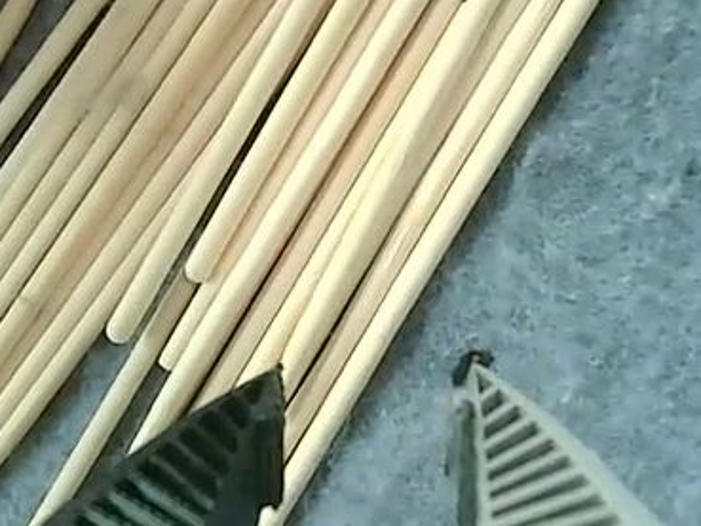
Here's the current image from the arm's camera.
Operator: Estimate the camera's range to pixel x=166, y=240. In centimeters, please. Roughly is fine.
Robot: 18 centimeters
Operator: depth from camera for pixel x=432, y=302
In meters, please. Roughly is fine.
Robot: 0.17 meters
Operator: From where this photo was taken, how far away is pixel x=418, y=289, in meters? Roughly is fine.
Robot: 0.17 meters
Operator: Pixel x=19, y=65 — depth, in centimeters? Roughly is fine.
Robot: 20 centimeters
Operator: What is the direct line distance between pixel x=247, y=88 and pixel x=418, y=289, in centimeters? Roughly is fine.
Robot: 5 centimeters
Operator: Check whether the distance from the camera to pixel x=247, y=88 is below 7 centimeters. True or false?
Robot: false
